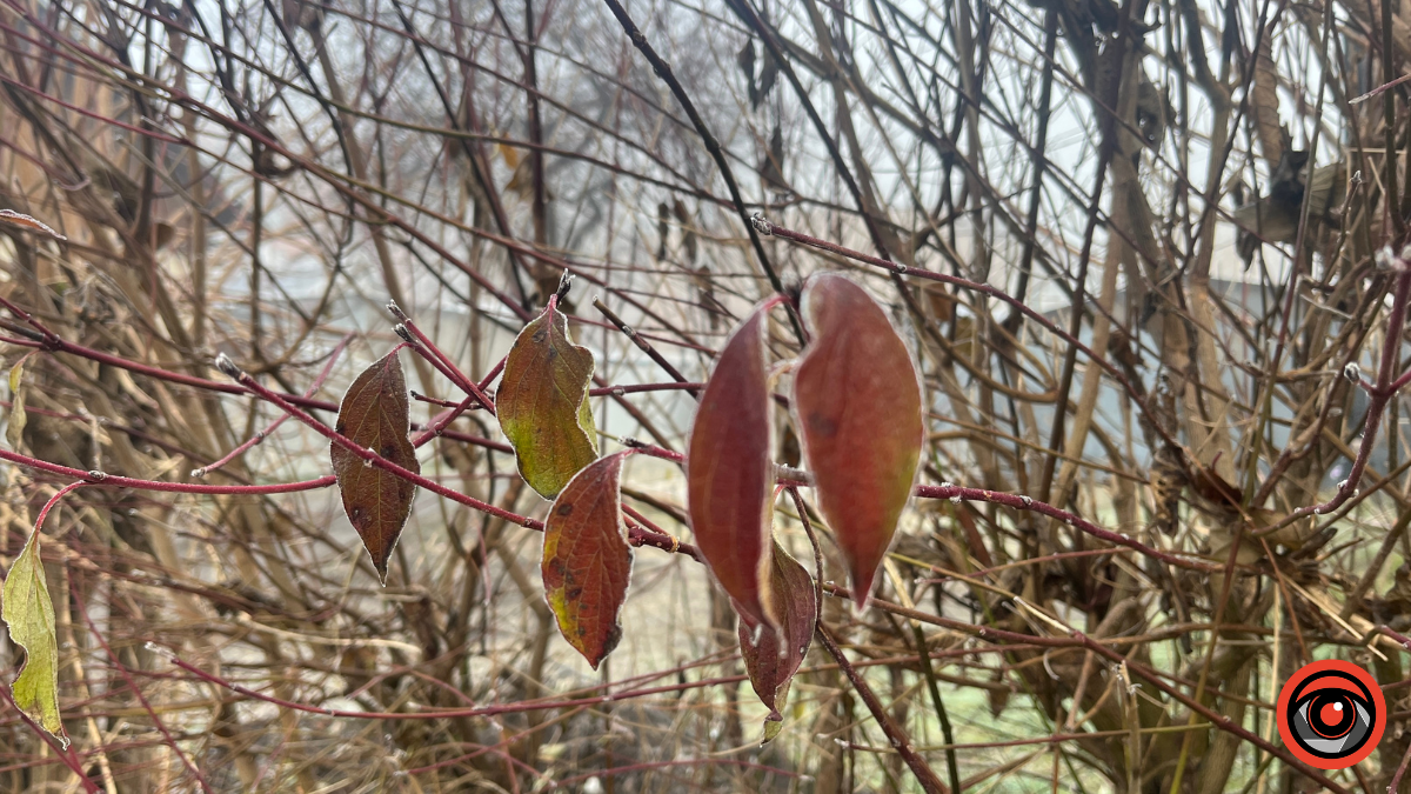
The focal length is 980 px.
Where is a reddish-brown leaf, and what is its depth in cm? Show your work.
Position in the image: (856, 421)
Edges: (842, 278), (866, 602)
Size in the image = sqrt((866 - 842)^2 + (602 - 278)^2) = 325 px
Actual size: about 6.3 cm
Depth = focal length * actual size / size in the image = 980 * 6.3 / 325 = 19.0 cm
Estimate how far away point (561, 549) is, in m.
0.237
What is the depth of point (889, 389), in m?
0.194
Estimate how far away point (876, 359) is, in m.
0.195
